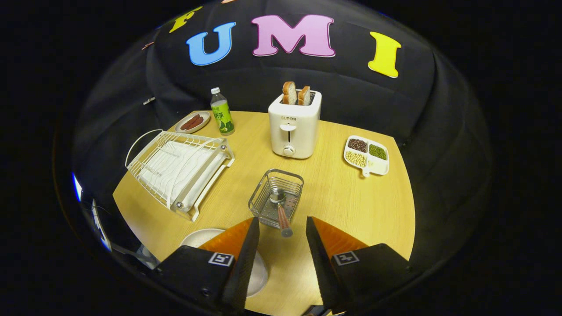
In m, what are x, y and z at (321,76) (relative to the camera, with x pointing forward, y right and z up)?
(0.495, 0.159, 0.432)

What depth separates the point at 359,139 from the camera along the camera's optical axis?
435mm

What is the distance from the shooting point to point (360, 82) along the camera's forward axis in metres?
0.471

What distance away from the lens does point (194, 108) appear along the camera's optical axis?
0.783 metres

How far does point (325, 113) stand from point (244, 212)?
608 millimetres

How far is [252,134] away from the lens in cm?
51.0

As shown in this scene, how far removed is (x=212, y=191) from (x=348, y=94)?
2.250 ft

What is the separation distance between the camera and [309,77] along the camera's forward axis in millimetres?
514

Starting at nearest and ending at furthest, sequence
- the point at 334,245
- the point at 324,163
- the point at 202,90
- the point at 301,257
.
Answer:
the point at 334,245 → the point at 301,257 → the point at 324,163 → the point at 202,90

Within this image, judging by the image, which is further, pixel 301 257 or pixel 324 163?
pixel 324 163

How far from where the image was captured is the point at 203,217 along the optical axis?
292mm

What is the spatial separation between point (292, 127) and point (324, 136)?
203mm

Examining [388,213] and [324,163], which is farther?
[324,163]

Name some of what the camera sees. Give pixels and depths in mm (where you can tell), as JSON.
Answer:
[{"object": "spoon", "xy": [281, 211]}, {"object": "basket", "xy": [275, 193], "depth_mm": 306}, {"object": "plate", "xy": [199, 237], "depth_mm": 241}, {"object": "table", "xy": [360, 205], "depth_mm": 296}, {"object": "dish rack", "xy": [180, 169]}]

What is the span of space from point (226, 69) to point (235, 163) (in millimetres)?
565

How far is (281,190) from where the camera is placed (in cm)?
31.2

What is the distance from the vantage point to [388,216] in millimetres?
263

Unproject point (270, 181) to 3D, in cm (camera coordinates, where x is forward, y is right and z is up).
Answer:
(28.9, -2.9, -4.1)
